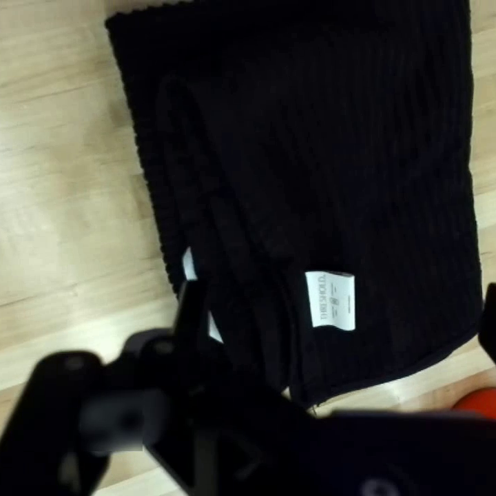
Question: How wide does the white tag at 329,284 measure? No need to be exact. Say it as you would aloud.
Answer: twenty-seven millimetres

